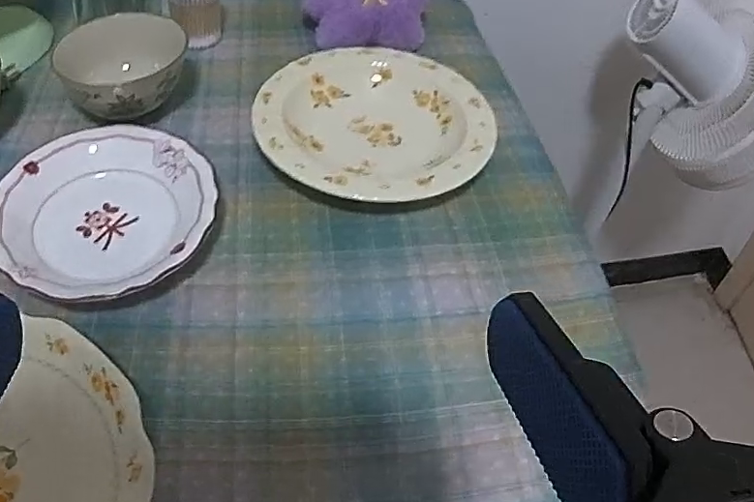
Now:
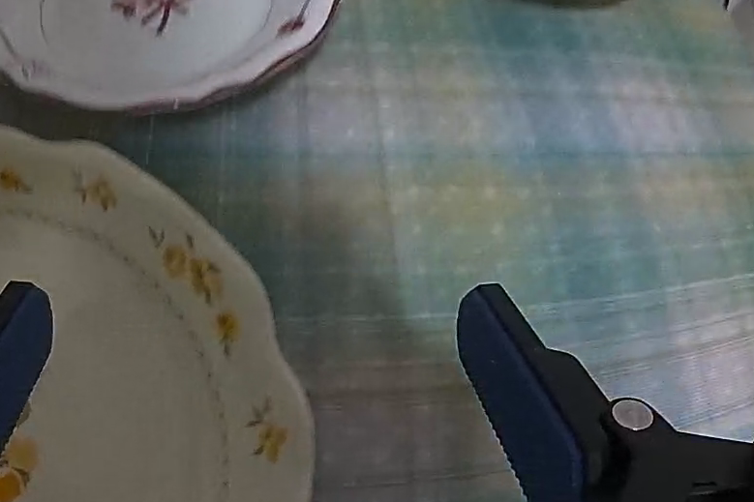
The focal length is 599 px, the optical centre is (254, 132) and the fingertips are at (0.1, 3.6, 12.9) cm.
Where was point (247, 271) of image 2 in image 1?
[131, 390]
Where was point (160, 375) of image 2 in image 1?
[87, 443]
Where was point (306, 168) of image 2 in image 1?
[185, 335]
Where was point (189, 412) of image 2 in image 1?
[100, 462]
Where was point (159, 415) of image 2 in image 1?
[85, 463]
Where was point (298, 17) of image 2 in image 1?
[182, 243]
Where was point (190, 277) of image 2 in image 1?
[104, 391]
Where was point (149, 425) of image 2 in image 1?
[79, 468]
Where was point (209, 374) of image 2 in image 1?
[111, 441]
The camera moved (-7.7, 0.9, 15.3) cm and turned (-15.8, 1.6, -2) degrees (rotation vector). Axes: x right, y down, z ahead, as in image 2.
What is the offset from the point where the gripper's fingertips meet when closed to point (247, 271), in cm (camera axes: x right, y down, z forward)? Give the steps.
Same point in image 1: (131, 390)
Lens distortion: too large to triangulate
Depth ≈ 16.9 cm
Right of the camera = (x − centre x) × depth ÷ focal length = (247 − 254) × 16.9 ÷ 599 = -0.2 cm
Down from the camera = (y − centre y) × depth ÷ focal length = (271 − 132) × 16.9 ÷ 599 = 3.9 cm
From the fingertips = (right, down, depth) − fingertips = (-0.2, 3.9, 16.9) − (0.1, 3.6, 12.9) = (-0.3, 0.3, 4.0) cm
Between the fingers? no
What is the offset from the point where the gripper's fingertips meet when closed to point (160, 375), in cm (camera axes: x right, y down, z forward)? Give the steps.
Same point in image 1: (87, 443)
Lens distortion: too large to triangulate
Depth ≈ 17.2 cm
Right of the camera ≈ -2.9 cm
Down from the camera ≈ 7.5 cm
From the fingertips = (right, down, depth) − fingertips = (-2.9, 7.5, 17.2) − (0.1, 3.6, 12.9) = (-3.0, 3.9, 4.3) cm
Between the fingers? no
